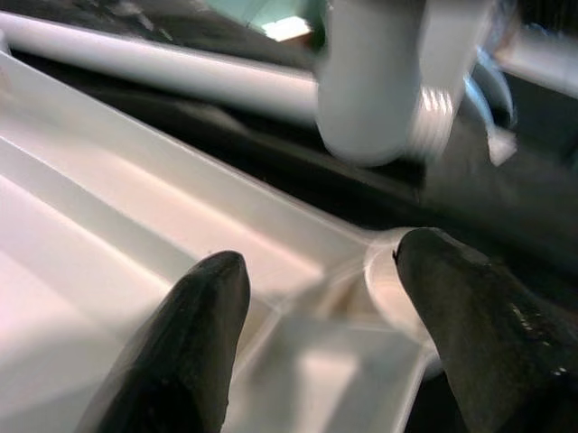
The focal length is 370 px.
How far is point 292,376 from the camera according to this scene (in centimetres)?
12.5

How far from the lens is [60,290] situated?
146 millimetres

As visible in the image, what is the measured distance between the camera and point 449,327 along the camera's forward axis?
3.07 inches

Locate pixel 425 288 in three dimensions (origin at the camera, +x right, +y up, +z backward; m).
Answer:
(0.033, -0.018, -0.089)

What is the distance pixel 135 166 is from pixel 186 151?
3.3 centimetres

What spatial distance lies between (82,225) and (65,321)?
47mm

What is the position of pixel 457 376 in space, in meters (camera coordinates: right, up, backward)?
(0.034, -0.033, -0.074)

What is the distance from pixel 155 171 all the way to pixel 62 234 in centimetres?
5.4

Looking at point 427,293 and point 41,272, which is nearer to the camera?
point 427,293

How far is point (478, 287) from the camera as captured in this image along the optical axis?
70mm

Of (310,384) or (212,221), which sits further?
(212,221)

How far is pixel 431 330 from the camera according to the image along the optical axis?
87 mm

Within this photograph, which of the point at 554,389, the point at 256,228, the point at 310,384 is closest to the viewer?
the point at 554,389

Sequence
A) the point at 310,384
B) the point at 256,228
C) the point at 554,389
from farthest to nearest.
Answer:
the point at 256,228, the point at 310,384, the point at 554,389

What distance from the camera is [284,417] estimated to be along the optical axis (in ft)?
0.384

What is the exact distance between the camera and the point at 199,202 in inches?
7.39

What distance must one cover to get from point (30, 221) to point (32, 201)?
0.013 metres

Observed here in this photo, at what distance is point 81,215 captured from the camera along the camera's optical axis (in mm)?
168

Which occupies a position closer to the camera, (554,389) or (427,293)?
(554,389)

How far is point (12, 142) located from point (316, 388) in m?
0.197

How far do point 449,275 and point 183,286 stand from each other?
0.056 metres

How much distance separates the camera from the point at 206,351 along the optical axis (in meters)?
0.066

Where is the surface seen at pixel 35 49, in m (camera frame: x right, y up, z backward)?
(-0.181, 0.118, -0.258)
